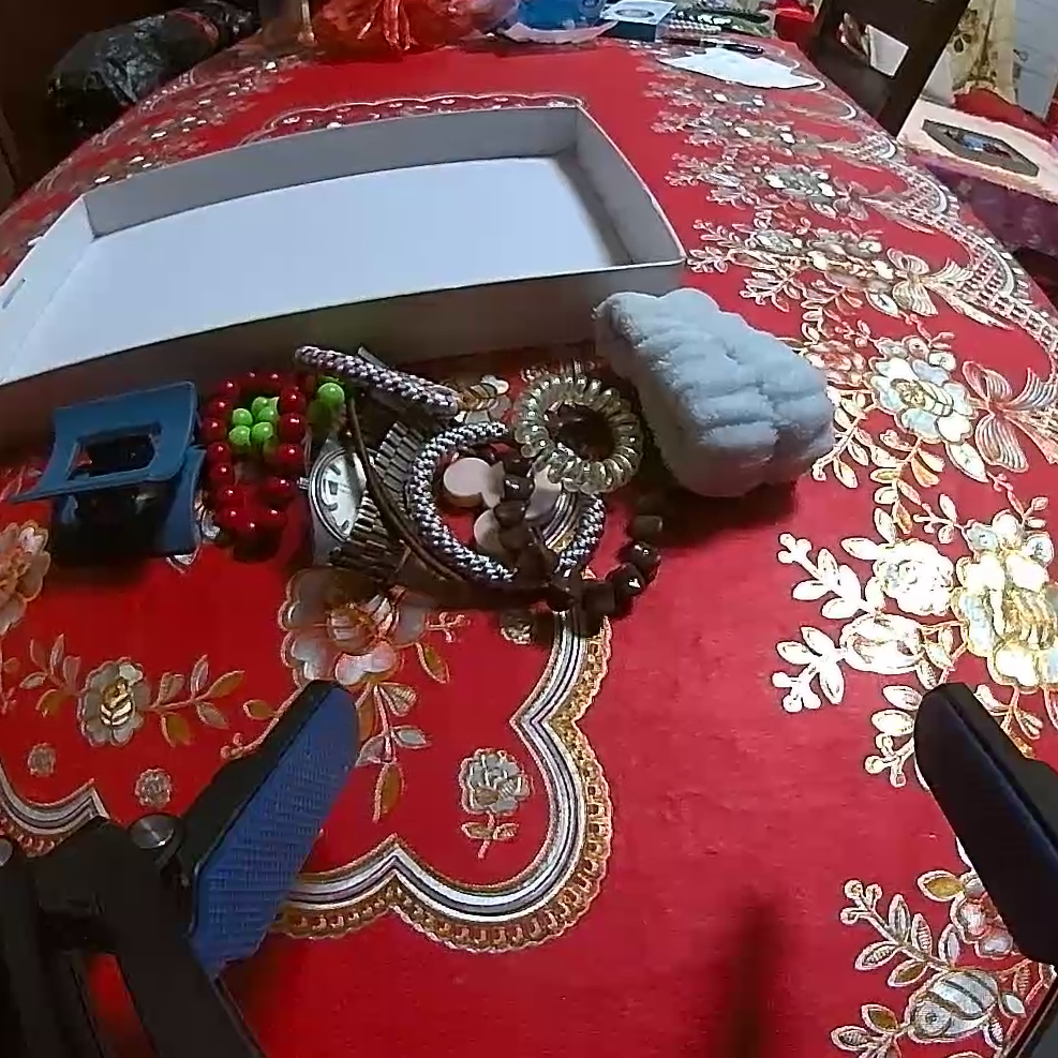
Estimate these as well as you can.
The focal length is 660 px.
Question: width check, the pale blue scrunchie at (718, 393) vs 100mm: is it wider
(Y/N)
Answer: N

Question: Which one is farther, camera-wise: the watch at (338, 490) or the empty white box at (322, 243)?
Answer: the empty white box

Question: Say how far the red floral tablecloth at (708, 811) is from the empty white box at (322, 243). Roughly is fine.
Answer: 304mm

